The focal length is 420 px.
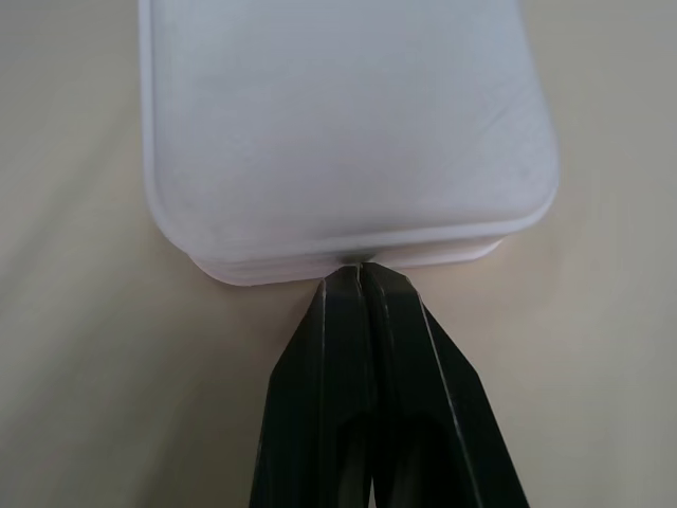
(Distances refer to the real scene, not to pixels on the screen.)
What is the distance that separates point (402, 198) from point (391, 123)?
0.017 meters

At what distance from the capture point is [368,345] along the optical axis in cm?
6.5

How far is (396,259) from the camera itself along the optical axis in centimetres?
9.9

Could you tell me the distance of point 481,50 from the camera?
3.77 inches

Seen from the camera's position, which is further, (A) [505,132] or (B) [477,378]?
(A) [505,132]

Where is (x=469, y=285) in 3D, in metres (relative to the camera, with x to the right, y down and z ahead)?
(0.034, 0.008, 0.104)

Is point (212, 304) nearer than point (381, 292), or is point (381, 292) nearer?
point (381, 292)

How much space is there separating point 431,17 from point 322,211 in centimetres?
5.5

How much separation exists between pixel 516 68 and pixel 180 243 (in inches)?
3.30

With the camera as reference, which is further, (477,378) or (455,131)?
(455,131)

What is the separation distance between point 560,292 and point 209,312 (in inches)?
3.44

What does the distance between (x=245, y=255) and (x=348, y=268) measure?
22 millimetres

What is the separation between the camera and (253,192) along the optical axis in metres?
0.083

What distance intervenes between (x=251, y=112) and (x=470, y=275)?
0.213 feet

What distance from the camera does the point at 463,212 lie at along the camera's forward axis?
85 mm

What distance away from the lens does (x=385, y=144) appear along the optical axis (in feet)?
0.287

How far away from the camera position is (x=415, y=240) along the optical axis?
0.276ft

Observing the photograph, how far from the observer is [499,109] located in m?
0.092

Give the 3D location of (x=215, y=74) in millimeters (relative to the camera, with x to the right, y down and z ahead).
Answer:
(-25, -38, 89)

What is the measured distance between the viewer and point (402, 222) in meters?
0.083

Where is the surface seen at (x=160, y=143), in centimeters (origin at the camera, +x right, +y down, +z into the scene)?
(-3.5, -2.2, 8.5)
